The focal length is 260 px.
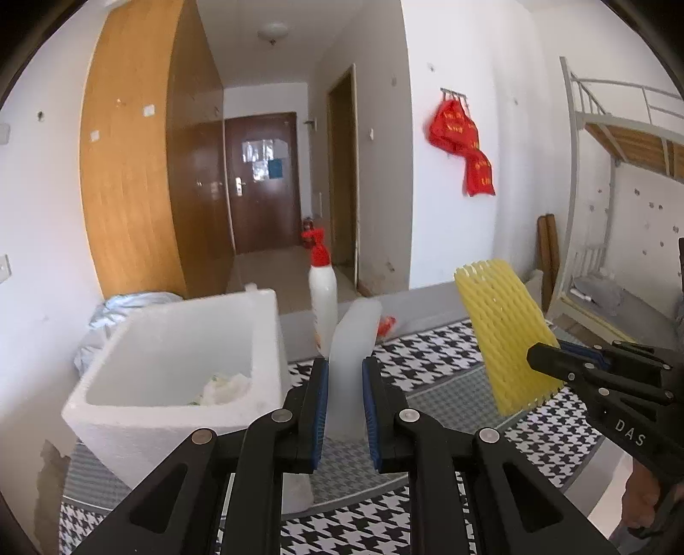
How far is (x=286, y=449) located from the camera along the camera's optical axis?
68 millimetres

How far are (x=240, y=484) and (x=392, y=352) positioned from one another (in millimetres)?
389

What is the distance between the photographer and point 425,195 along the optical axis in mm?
1340

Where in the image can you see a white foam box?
(171, 384)

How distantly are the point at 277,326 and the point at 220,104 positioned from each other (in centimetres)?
361.3

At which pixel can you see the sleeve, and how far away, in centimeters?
(500,329), 15.7 centimeters

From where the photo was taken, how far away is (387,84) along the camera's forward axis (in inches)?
48.29

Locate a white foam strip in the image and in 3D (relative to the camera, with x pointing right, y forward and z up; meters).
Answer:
(353, 342), at (0.005, 0.136, -0.024)

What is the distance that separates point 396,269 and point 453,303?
113.1 centimetres

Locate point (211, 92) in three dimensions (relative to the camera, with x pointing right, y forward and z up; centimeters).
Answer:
(-134.1, 179.7, 206.6)

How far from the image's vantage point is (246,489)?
0.047m

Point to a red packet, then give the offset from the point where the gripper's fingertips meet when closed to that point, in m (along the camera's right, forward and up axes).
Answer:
[387, 325], offset (0.076, 0.323, -0.014)

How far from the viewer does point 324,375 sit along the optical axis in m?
0.107

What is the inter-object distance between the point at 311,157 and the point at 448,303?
11.196ft

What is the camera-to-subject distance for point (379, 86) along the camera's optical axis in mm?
1316

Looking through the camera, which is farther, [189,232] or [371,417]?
[189,232]

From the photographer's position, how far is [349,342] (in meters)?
0.136

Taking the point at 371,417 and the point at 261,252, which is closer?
the point at 371,417

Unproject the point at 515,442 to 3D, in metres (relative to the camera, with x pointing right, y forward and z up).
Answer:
(0.210, 0.235, -0.179)

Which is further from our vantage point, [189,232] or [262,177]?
[262,177]

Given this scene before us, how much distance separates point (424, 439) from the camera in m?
0.067
